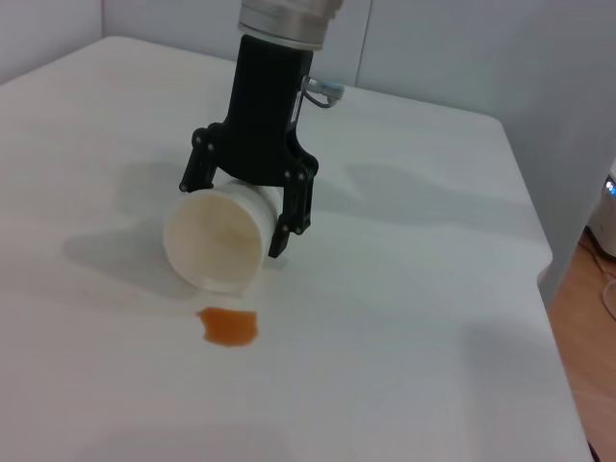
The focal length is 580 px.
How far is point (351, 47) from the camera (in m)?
0.844
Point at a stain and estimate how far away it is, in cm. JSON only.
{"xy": [229, 326], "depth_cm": 37.4}
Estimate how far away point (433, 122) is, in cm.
79.7
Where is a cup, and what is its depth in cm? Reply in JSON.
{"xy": [216, 239], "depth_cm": 39.8}
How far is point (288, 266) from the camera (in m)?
0.444
